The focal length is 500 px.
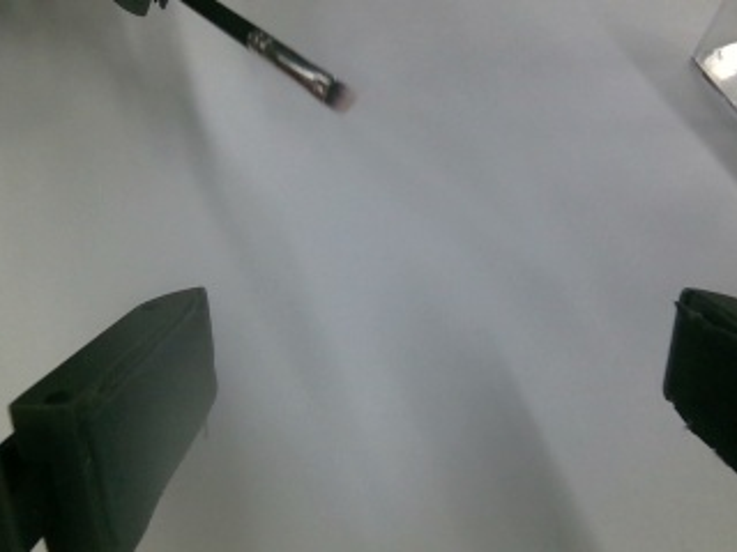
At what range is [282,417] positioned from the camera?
16.1 cm

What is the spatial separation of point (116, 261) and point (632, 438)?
189mm

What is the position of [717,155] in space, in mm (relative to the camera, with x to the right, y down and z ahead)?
(138, -48, 189)

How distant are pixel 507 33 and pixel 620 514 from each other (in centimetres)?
20.5

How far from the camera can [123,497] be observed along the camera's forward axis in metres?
0.065

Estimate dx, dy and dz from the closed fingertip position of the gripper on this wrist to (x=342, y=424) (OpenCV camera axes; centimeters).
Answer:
(-2.3, 3.9, 4.6)

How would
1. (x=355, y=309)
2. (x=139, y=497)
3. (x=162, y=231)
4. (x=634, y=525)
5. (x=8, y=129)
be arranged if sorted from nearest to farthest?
(x=139, y=497)
(x=634, y=525)
(x=355, y=309)
(x=162, y=231)
(x=8, y=129)

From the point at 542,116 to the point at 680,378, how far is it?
0.150 metres

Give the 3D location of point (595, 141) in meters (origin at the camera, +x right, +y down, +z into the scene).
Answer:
(0.093, -0.055, 0.198)

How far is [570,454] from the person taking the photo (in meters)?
0.147

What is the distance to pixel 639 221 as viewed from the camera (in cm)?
18.0

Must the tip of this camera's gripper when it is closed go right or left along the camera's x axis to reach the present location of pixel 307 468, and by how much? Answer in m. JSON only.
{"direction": "left", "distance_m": 0.033}

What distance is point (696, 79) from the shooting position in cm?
20.8

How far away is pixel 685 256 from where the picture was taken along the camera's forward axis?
171mm

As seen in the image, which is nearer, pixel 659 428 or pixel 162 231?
pixel 659 428

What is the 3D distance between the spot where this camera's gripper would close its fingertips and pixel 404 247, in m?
0.075

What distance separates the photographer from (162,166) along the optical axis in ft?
0.697

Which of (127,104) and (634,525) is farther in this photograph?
(127,104)

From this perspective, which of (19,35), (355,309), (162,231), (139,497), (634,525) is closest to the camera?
(139,497)

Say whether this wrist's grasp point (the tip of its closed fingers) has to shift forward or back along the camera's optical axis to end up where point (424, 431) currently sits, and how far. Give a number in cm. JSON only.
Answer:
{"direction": "forward", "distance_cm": 4.3}

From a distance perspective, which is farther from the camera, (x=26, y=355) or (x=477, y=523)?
(x=26, y=355)

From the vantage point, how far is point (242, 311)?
0.587 ft

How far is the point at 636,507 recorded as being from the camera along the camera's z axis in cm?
13.8

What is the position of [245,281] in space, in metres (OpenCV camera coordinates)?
(-0.044, 0.002, 0.184)

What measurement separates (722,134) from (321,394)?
18.7 cm

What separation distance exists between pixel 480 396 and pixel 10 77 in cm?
26.0

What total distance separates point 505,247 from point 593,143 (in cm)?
6.2
